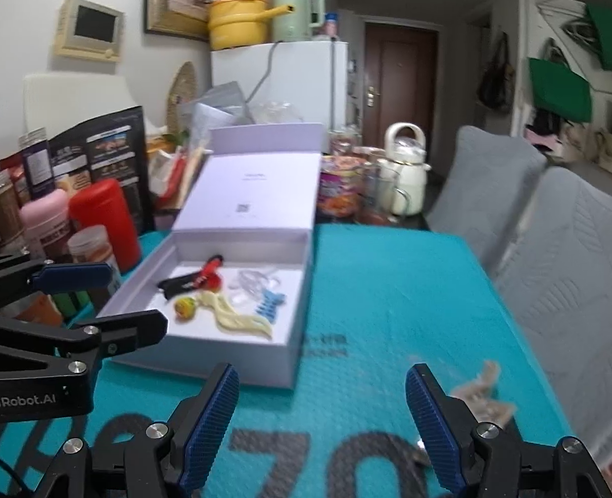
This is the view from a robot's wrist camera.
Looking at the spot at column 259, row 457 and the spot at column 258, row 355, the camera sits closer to the spot at column 259, row 457.
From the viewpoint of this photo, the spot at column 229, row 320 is 344 mm away.
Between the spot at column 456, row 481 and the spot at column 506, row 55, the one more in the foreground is the spot at column 456, row 481.
